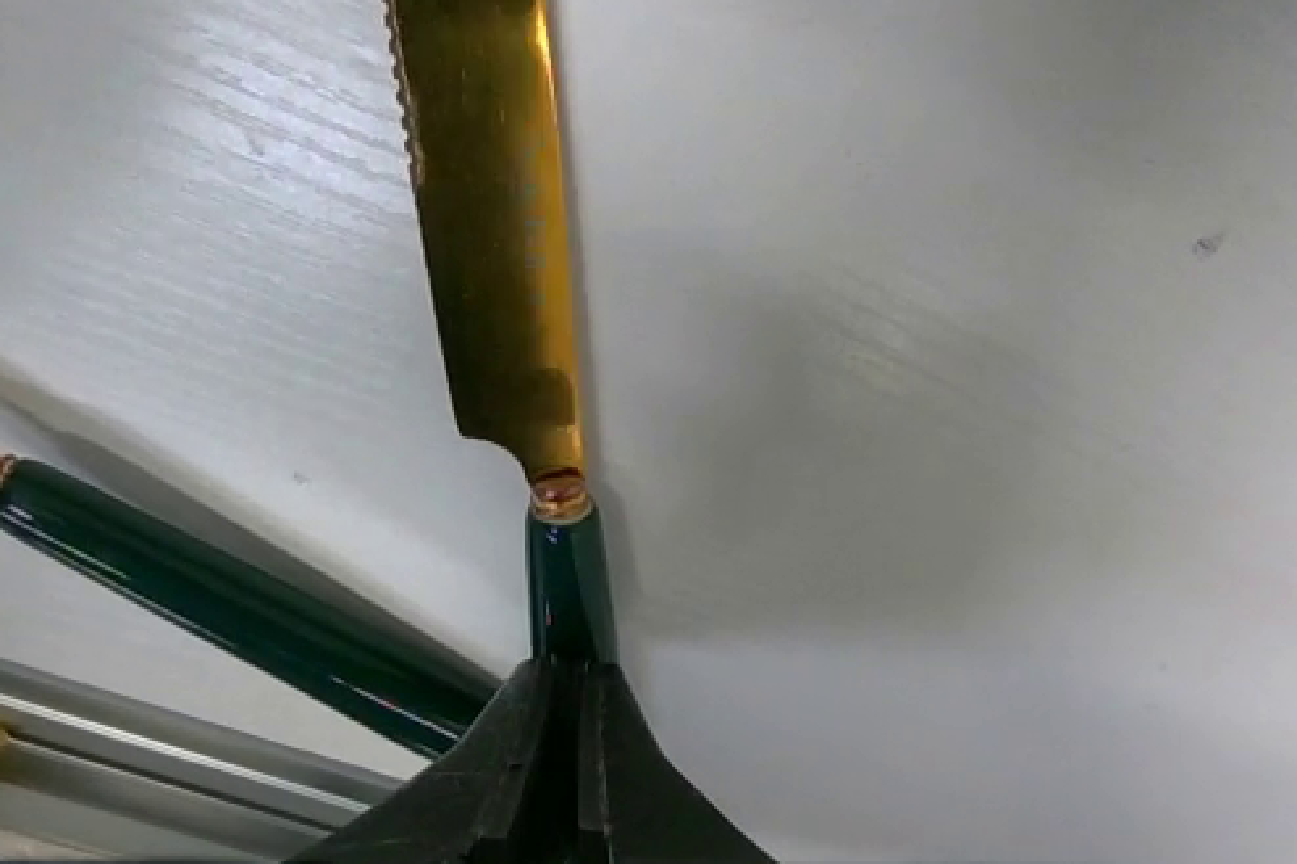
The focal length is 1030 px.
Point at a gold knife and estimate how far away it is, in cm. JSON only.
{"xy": [484, 195], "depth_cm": 11.3}
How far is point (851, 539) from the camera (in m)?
0.14
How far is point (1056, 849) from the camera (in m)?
0.18
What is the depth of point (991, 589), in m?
0.15
